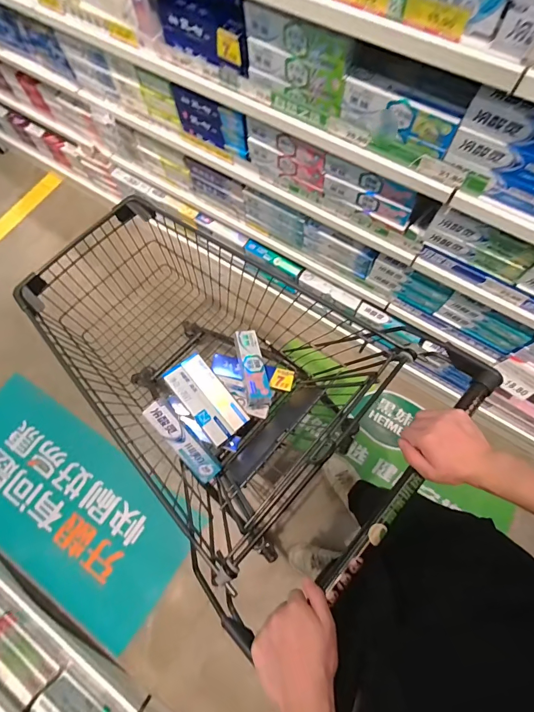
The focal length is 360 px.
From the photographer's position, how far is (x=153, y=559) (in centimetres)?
131.9

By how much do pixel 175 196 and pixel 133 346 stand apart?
68.5cm

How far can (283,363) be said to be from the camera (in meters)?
1.107

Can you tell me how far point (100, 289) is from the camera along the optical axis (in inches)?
38.72

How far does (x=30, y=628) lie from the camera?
1110mm

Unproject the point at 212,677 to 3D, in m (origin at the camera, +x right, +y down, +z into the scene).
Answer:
(-0.176, 1.039, 1.181)

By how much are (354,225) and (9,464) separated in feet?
5.090

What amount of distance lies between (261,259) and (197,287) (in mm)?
370

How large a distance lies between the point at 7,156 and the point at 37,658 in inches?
92.65

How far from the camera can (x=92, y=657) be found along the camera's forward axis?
114.9 centimetres

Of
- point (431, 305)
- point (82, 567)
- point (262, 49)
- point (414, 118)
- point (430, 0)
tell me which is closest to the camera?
point (430, 0)

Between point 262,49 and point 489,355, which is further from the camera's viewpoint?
point 489,355

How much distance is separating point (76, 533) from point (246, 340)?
1011mm

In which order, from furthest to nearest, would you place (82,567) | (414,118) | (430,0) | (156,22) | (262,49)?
(82,567) → (156,22) → (262,49) → (414,118) → (430,0)

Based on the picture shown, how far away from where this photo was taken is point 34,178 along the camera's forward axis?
6.713 feet

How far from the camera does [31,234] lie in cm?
179.4

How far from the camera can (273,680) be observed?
39.0cm

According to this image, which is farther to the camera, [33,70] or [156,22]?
[33,70]

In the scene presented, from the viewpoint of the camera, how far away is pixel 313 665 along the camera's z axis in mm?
386

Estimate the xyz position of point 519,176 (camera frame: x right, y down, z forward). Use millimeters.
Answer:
(454, -322, 656)

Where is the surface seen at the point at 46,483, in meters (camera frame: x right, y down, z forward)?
(-0.860, 0.498, 1.424)

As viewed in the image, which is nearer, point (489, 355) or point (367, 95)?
point (367, 95)

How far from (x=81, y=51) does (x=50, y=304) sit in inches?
30.82
